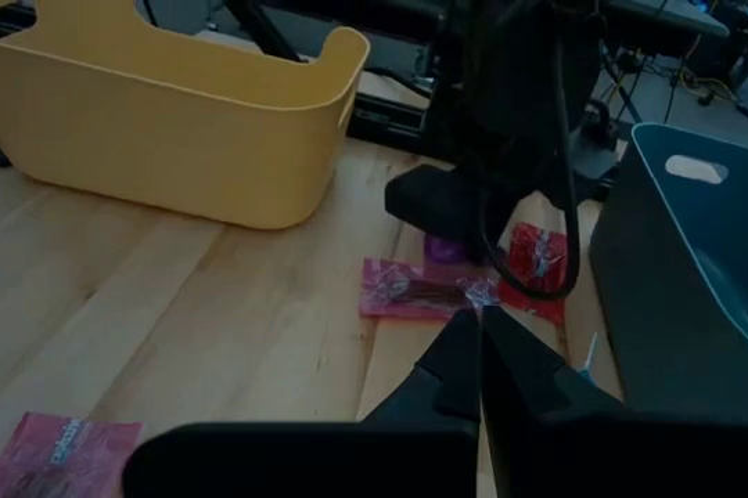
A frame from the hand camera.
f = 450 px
Query: How long is the pale pink packet at <410, 291>, measured along its longest visible side?
Result: 10.7 cm or so.
Query: The yellow bin is how far from the camera?
Result: I'd say 28.1 cm.
Query: What's the distance from my viewpoint to the pale pink packet at <410, 291>?
Result: Somewhere near 34.5 cm.
Query: Let me know the depth of the red packet at <536, 257>.
Result: Approximately 40.6 cm.
